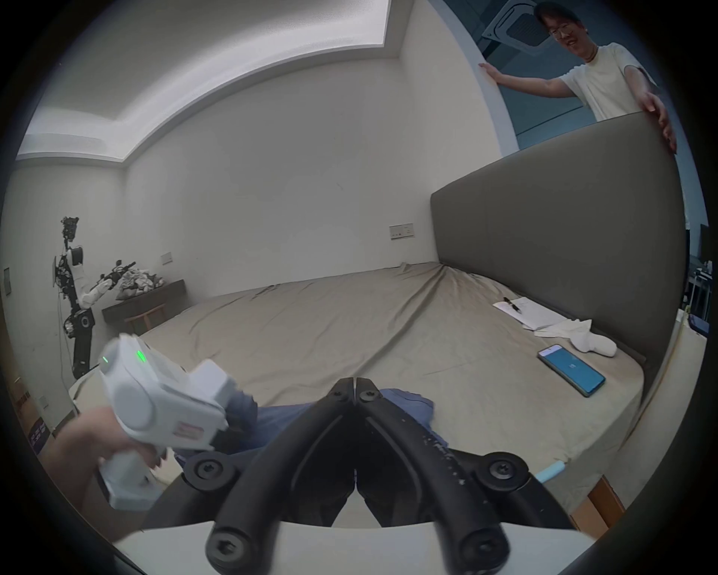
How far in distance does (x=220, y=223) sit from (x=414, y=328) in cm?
167.7

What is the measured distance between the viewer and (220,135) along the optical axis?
4.074 feet

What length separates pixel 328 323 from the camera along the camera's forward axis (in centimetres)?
72.2

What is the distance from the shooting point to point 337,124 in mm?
1273

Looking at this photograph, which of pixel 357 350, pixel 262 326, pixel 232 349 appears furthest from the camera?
pixel 262 326

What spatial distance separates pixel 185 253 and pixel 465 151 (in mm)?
2544

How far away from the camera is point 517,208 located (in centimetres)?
54.6

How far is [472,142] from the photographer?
1.279m

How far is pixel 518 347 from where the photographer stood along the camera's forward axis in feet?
1.260

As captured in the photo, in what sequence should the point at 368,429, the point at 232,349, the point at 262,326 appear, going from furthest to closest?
the point at 262,326, the point at 232,349, the point at 368,429

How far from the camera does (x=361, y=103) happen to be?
1.225 meters

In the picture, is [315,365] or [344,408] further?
[315,365]

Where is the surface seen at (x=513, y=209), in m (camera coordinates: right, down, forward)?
(0.525, -0.267, 0.569)

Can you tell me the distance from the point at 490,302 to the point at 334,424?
28.80 inches

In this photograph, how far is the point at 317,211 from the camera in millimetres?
1449

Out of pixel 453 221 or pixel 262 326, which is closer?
pixel 262 326

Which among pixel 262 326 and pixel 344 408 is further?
pixel 262 326

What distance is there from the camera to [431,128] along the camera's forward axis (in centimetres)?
126.9

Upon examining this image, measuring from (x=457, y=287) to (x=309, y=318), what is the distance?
0.625m

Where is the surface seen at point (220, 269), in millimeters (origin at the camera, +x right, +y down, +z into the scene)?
(-1171, -155, 1544)

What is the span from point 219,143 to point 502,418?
7.362ft

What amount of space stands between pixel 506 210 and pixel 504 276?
0.845ft

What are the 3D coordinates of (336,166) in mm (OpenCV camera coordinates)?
(-162, -872, 1365)
